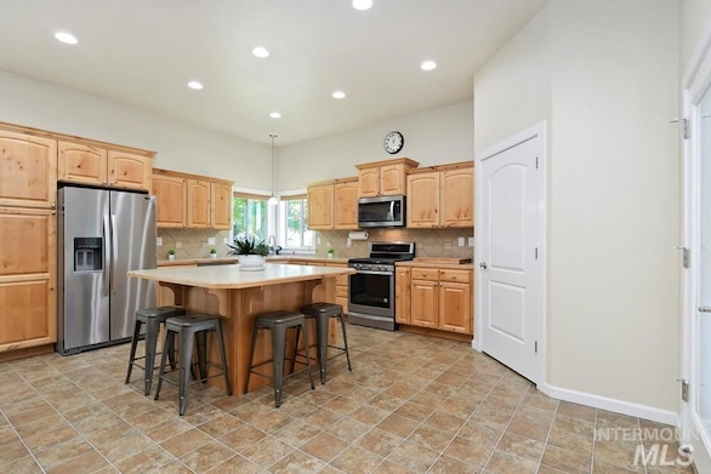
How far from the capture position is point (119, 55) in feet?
11.8

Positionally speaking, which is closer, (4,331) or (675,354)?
(675,354)

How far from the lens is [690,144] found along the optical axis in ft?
7.01

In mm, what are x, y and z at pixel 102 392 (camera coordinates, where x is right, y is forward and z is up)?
(-1982, 2794, -1218)

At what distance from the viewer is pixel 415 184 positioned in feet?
16.4

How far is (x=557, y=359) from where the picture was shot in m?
2.74

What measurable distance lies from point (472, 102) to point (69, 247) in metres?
5.08

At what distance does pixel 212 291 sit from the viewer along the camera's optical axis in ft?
9.04

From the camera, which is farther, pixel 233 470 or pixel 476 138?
pixel 476 138

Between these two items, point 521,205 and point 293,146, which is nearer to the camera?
point 521,205

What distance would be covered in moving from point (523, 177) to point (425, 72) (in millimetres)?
1732

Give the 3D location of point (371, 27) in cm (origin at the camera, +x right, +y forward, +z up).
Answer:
(14, 317, 183)

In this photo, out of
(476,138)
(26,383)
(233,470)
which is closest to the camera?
(233,470)

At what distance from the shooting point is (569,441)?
2.13 metres

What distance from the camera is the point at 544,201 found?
285 cm

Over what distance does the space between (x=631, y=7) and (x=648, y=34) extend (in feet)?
0.76

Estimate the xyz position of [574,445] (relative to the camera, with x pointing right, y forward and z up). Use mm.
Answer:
(1283, 2095, -1224)

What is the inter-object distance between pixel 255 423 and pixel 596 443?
6.87 ft

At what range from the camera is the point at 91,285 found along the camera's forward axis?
3.92 m

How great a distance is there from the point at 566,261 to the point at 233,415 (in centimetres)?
265

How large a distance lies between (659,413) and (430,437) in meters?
1.58

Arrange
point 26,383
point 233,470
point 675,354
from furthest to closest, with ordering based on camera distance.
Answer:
point 26,383 → point 675,354 → point 233,470

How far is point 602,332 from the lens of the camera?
8.42ft
